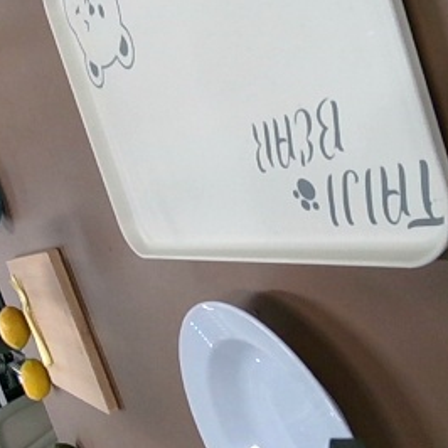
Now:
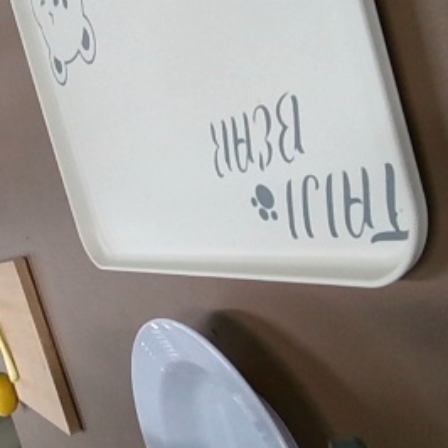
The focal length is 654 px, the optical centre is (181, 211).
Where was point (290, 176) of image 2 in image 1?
[330, 170]
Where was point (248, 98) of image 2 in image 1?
[289, 102]
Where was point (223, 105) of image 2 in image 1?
[264, 108]
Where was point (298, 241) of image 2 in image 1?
[339, 228]
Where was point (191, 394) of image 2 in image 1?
[237, 369]
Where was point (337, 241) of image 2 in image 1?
[376, 228]
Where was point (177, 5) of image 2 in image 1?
[218, 18]
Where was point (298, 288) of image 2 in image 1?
[340, 269]
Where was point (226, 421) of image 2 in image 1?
[271, 392]
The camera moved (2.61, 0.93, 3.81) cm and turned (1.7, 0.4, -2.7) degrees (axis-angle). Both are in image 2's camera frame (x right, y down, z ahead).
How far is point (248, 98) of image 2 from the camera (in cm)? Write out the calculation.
Same point in image 1: (289, 102)
Lens distortion: small
Without the rotation = (289, 102) rotated by (-1.7, -0.4, 2.7) degrees = (288, 127)
Shift in x = 288 − 248 = 40 px
Pixels from centre = 288 − 181 = 107 px
Depth = (focal length × move right − pixels from centre × move ahead) / shift = (654 × 2.61 − 107 × 3.81) / 40 = (1706.94 − 407.67) / 40 = 1299.27 / 40 = 32.5 cm
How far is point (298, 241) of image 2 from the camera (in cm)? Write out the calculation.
Same point in image 1: (339, 228)
Lens distortion: small
Without the rotation = (339, 228) rotated by (-1.7, -0.4, 2.7) degrees = (333, 255)
Shift in x = 333 − 298 = 35 px
Pixels from centre = 333 − 181 = 152 px
Depth = (focal length × move right − pixels from centre × move ahead) / shift = (654 × 2.61 − 152 × 3.81) / 35 = (1706.94 − 579.12) / 35 = 1127.82 / 35 = 32.2 cm
